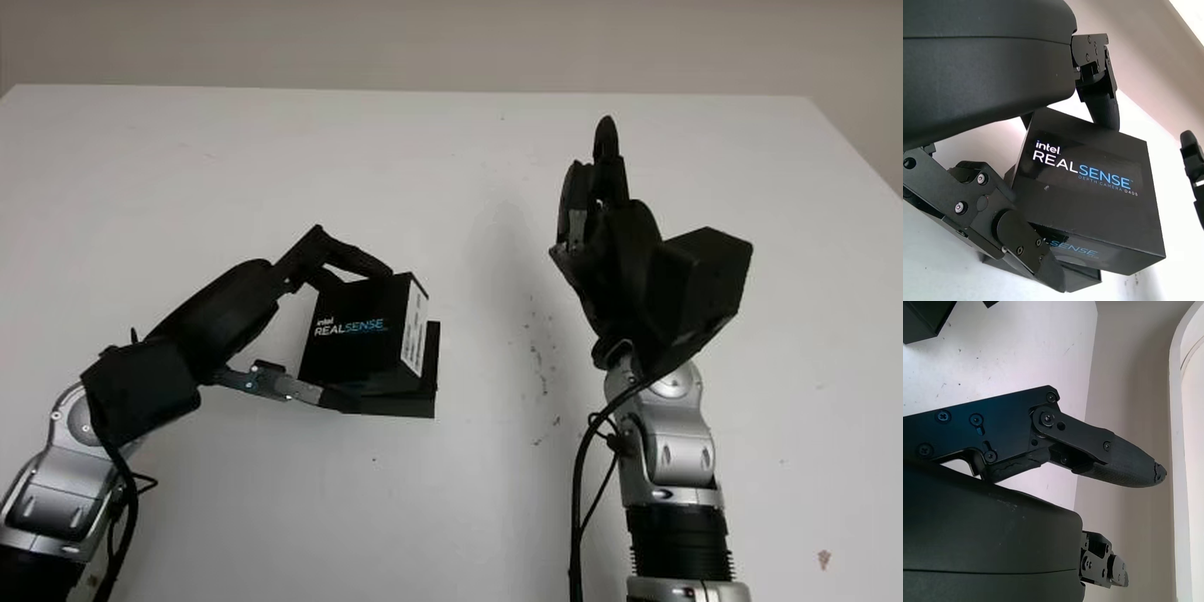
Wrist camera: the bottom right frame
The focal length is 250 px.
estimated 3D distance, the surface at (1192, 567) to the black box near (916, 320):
69 centimeters
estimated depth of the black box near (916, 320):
18 centimeters
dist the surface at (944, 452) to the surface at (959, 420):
1 centimeter
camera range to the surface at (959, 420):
8 centimeters
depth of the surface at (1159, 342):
71 centimeters
